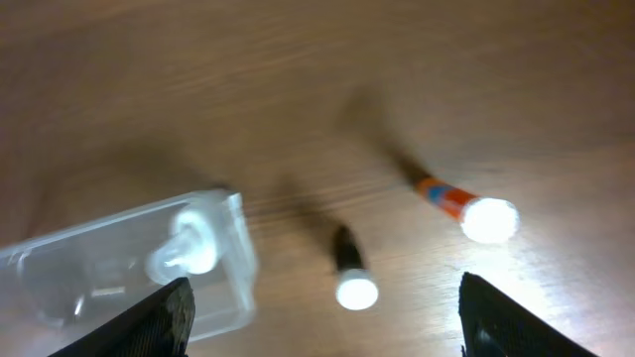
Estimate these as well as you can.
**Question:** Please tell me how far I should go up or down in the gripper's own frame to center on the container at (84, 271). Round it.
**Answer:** 20 centimeters down.

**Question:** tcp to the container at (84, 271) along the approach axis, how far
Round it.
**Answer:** Around 24 centimeters.

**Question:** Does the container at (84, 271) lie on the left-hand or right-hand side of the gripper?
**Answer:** Left.

